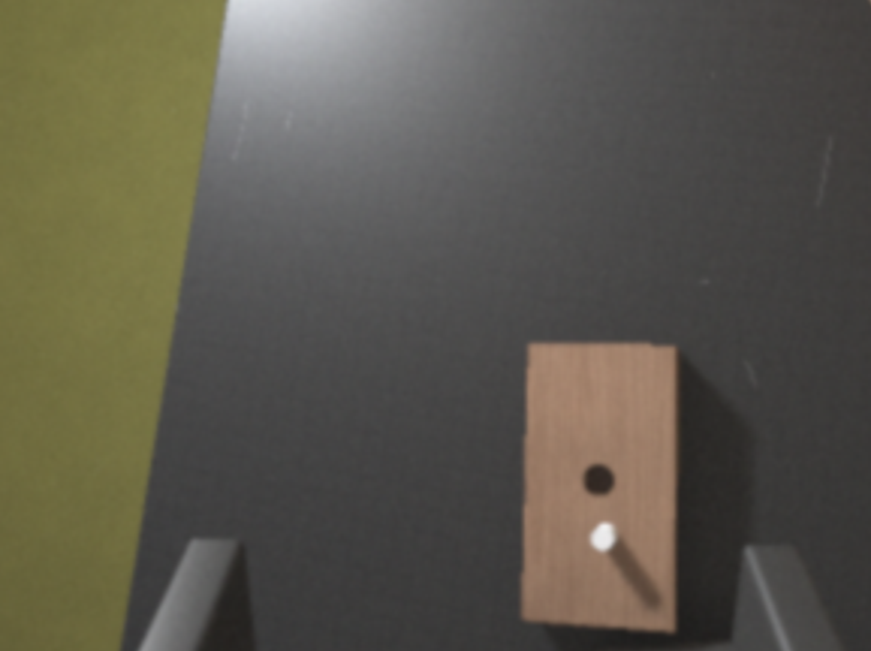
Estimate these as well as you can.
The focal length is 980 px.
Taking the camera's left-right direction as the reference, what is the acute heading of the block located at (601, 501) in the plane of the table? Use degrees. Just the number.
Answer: 88
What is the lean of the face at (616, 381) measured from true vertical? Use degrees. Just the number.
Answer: 90
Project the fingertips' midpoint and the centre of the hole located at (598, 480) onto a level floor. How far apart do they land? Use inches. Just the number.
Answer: 1
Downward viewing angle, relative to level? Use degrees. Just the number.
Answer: 72
